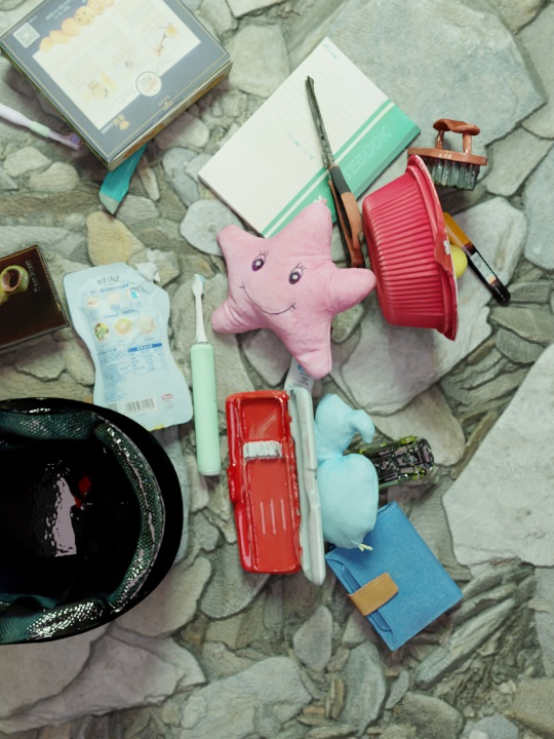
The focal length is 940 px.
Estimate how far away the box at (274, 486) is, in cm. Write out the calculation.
Edges: (266, 390), (281, 574)
Physical size across the line of sight ~ 19.6 cm
Size in pixels = sqrt((281 - 266)**2 + (574 - 390)**2) = 185 px
Distance from the camera = focal length * physical size / size in pixels = 940 * 19.6 / 185 = 99.6 cm
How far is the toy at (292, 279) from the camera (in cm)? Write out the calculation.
Edges: (314, 202), (314, 379)
Physical size across the line of sight ~ 18.9 cm
Size in pixels = 379 - 202 = 177 px
Distance from the camera = focal length * physical size / size in pixels = 940 * 18.9 / 177 = 100.4 cm
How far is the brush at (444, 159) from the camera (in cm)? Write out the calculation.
Edges: (410, 155), (478, 155)
Physical size across the line of sight ~ 7.1 cm
Size in pixels = 478 - 410 = 68 px
Distance from the camera = focal length * physical size / size in pixels = 940 * 7.1 / 68 = 98.1 cm
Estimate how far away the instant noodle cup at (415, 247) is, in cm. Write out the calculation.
Edges: (410, 154), (446, 338)
Physical size across the line of sight ~ 19.0 cm
Size in pixels = sqrt((446 - 410)**2 + (338 - 154)**2) = 187 px
Distance from the camera = focal length * physical size / size in pixels = 940 * 19.0 / 187 = 95.5 cm
